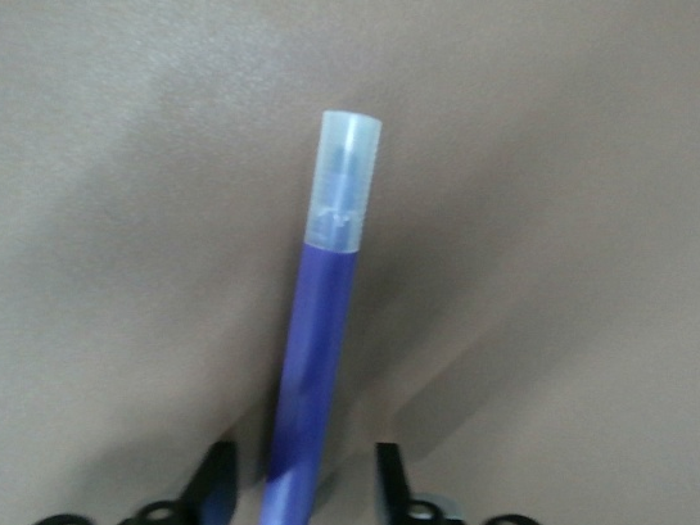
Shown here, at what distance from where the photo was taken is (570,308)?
16.1 centimetres

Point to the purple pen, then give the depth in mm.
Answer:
[314,380], 135 mm

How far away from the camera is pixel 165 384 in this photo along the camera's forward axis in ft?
0.462

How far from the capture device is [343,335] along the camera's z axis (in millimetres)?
148

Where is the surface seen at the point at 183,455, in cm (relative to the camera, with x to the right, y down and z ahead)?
(-5.0, 5.8, 14.6)

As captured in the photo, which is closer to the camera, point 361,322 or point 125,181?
point 125,181

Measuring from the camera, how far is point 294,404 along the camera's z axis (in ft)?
0.449

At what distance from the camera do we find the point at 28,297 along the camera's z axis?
0.424 feet

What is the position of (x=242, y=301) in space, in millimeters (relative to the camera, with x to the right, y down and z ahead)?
(-31, 11, 140)

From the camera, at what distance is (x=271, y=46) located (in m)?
0.129

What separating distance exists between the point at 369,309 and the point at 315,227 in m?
0.032

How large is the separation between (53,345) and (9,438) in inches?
1.22

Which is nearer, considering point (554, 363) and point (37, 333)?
point (37, 333)

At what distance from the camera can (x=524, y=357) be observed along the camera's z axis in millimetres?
162

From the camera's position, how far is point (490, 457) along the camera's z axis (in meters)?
0.168

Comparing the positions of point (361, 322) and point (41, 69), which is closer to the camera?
point (41, 69)

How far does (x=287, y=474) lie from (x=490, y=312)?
7.8 centimetres

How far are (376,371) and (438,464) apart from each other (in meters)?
0.041
